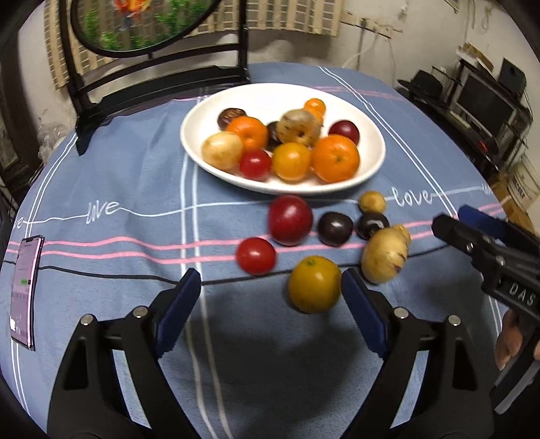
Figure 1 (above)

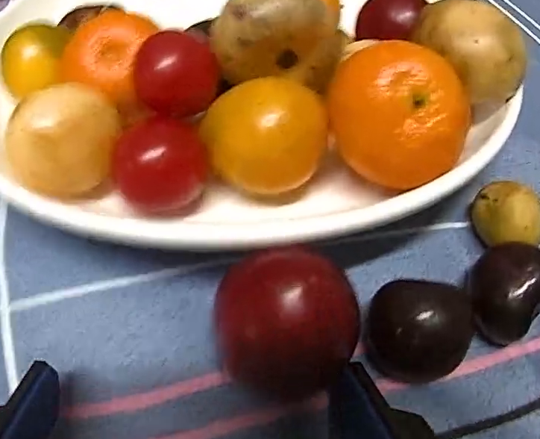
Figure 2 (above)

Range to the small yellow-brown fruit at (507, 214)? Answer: 13.9 cm
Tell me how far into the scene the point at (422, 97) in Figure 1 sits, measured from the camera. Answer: 73.8 cm
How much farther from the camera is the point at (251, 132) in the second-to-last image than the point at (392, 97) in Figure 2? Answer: 7.5 cm
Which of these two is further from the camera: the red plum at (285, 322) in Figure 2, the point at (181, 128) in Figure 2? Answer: The point at (181, 128) in Figure 2
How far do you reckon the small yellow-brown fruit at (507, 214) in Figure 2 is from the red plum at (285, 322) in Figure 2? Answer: 8.9 cm
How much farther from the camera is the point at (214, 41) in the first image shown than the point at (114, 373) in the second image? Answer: 55.6 cm
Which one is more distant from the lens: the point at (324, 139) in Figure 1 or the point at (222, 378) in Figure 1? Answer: The point at (324, 139) in Figure 1
